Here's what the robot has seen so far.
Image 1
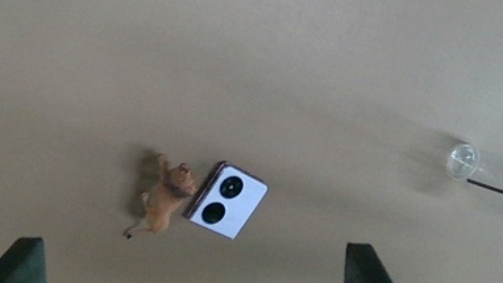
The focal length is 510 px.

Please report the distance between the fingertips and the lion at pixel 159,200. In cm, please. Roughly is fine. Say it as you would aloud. forty-two centimetres
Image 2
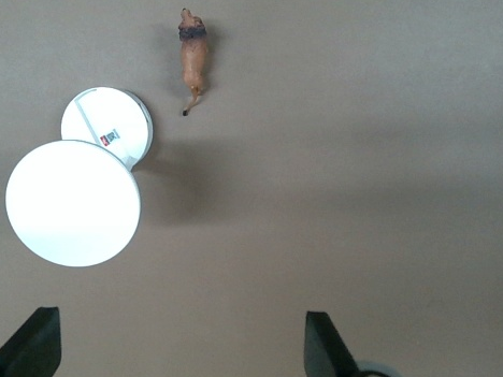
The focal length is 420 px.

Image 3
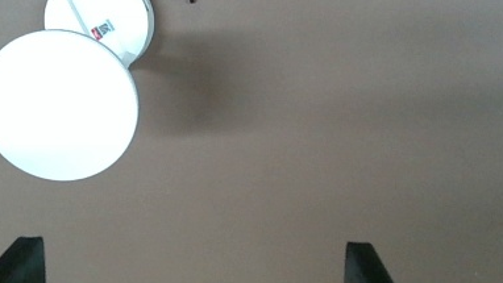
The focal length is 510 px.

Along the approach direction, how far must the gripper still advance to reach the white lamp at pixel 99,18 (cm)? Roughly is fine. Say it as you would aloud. forty-one centimetres
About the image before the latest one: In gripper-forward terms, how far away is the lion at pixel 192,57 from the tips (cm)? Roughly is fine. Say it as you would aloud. thirty-six centimetres
